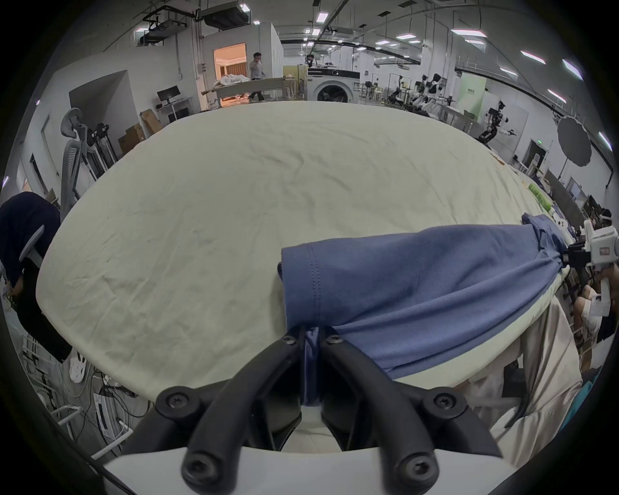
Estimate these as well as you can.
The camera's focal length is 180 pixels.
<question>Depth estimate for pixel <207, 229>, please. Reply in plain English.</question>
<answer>In camera coordinates, pixel <207, 229> has a depth of 0.166 m.</answer>
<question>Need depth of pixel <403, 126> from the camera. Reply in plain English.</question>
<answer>From the viewpoint of this photo, pixel <403, 126> is 0.508 m away.</answer>
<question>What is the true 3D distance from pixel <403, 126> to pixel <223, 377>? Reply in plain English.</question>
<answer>The 3D distance between pixel <403, 126> and pixel <223, 377> comes to 0.778 m.</answer>
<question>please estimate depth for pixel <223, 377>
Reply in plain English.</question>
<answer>In this image, the depth of pixel <223, 377> is roughly 0.093 m.</answer>
